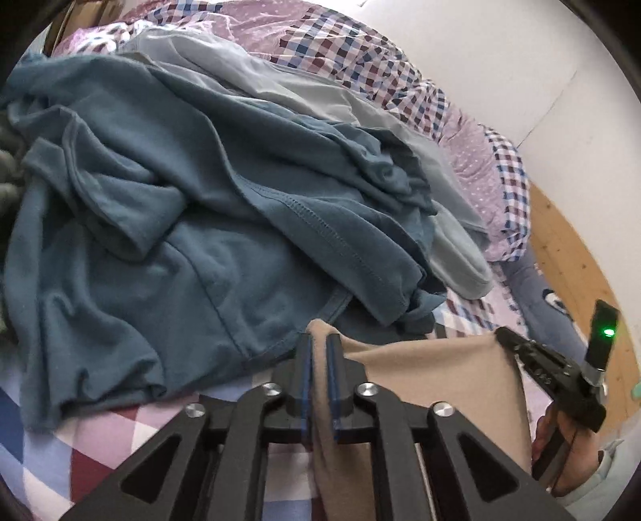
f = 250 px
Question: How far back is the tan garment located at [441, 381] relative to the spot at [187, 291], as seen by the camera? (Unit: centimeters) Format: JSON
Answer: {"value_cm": 4.7}

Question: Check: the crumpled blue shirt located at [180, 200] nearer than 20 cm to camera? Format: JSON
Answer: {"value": true}

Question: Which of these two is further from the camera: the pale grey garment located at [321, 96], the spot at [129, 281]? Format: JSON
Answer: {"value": "pale grey garment located at [321, 96]"}

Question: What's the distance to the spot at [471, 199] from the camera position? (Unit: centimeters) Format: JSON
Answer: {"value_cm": 58.2}

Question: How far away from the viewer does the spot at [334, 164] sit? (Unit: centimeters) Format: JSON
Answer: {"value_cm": 21.5}

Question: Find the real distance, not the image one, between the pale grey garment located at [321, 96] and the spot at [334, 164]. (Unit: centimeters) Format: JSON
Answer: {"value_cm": 28.2}

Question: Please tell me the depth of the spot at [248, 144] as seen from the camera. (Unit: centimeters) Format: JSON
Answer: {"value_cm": 16.6}

